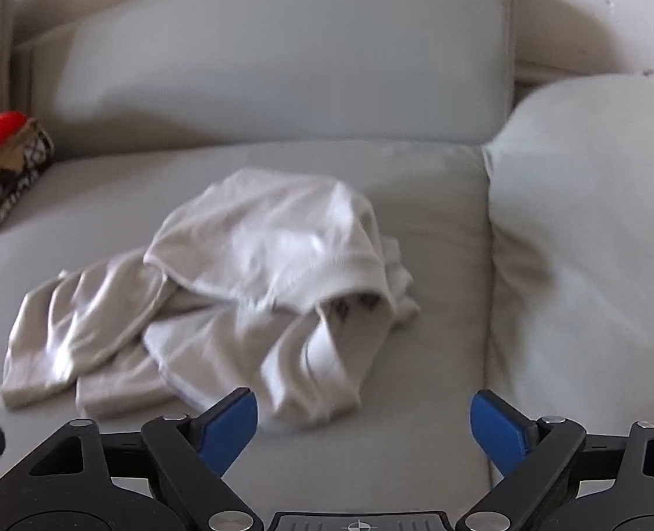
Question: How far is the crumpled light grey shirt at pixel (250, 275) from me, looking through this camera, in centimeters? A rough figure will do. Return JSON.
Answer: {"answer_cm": 28}

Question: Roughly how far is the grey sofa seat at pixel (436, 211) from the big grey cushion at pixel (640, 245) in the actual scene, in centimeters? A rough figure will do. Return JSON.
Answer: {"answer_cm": 21}

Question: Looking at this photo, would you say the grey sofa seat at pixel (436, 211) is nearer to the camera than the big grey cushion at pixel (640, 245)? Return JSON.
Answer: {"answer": false}

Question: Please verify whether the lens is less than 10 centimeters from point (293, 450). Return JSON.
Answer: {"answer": false}

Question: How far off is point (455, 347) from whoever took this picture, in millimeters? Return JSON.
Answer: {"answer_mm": 297}

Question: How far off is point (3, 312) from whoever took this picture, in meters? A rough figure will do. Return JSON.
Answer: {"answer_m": 0.39}

